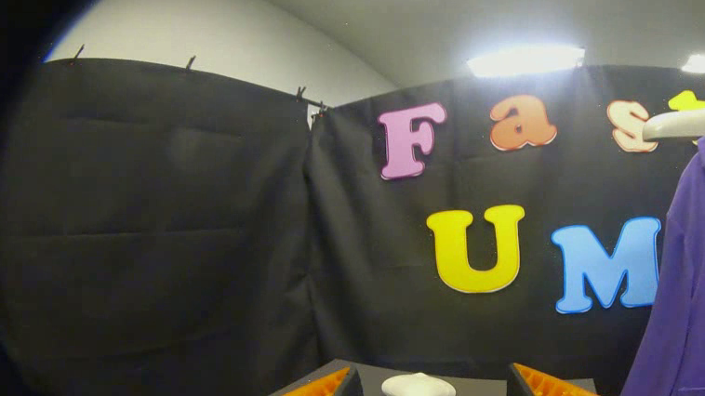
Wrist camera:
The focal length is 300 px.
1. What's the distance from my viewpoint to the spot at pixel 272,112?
117.5cm.
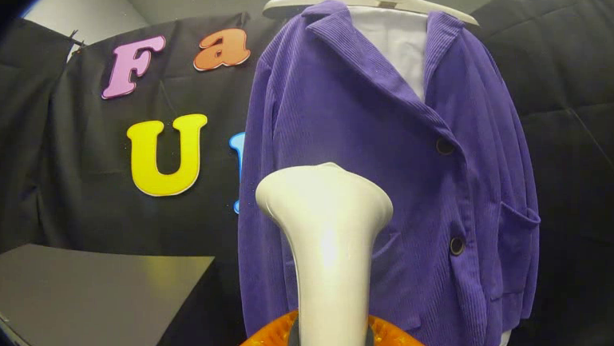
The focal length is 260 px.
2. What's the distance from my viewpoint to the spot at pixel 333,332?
9.2cm.
